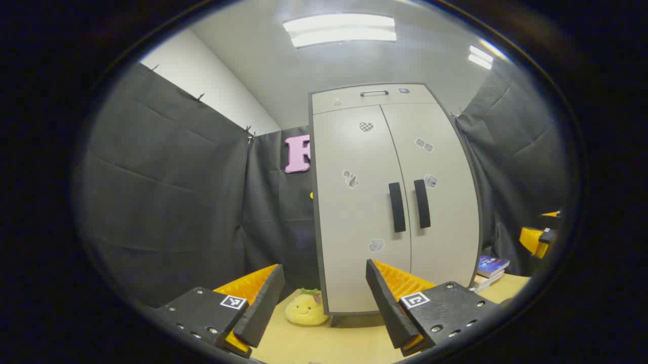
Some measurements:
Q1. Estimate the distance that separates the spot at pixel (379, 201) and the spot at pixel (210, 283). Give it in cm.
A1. 100.2 cm

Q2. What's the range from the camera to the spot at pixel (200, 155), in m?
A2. 0.752 m

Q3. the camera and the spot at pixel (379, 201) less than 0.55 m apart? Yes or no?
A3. Yes

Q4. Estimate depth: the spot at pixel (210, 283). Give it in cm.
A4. 58.0 cm

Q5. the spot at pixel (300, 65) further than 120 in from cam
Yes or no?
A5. No

